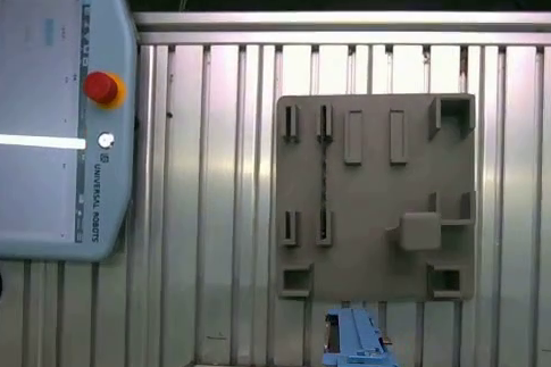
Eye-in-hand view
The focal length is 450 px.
* **the fixture plate at (378, 191) - width (inches):** 8
* **measured distance the teach pendant at (38, 123) to the fixture plate at (378, 191) (inches):** 14
* **the teach pendant at (38, 123) z-depth (inches):** 18
